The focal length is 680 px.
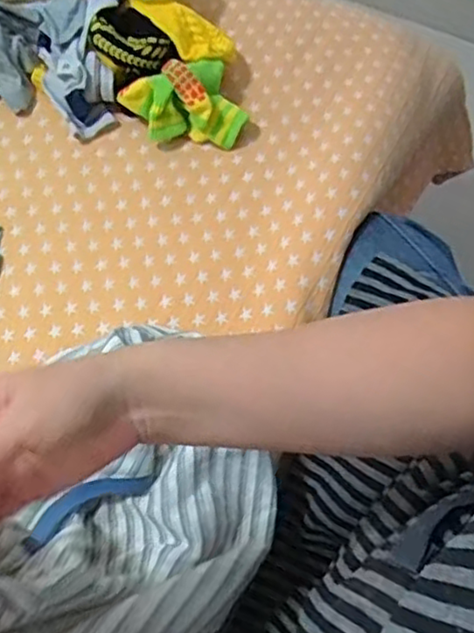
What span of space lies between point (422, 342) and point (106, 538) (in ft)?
1.179

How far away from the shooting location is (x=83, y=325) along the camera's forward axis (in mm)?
691

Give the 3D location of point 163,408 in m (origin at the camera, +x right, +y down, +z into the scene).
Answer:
(-0.040, 0.050, 0.367)

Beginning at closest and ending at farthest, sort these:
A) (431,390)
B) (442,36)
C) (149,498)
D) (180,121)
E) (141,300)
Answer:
(431,390) < (149,498) < (141,300) < (180,121) < (442,36)

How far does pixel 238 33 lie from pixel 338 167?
254mm

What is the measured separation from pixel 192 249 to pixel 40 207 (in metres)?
0.176

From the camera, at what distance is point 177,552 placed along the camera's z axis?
1.857 feet

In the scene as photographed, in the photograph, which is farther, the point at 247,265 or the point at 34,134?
the point at 34,134

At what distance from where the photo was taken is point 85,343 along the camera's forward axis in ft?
2.195

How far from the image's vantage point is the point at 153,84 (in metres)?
0.742

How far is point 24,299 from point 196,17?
1.257 ft

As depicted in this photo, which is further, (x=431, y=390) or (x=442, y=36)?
(x=442, y=36)

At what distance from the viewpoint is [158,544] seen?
578 millimetres

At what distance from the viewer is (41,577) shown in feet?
1.384

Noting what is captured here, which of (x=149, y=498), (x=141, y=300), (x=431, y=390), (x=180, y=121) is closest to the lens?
(x=431, y=390)

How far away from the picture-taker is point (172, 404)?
36.6 centimetres

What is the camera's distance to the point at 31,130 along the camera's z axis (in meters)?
0.792

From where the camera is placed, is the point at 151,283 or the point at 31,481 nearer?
the point at 31,481

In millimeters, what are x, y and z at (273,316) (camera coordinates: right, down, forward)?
(35, 0, 683)

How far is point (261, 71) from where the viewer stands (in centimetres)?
83.0

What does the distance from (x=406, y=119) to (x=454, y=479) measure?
1.577 ft

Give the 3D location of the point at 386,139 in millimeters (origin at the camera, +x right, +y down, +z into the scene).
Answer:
(165, -196, 779)

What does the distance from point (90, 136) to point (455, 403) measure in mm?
562
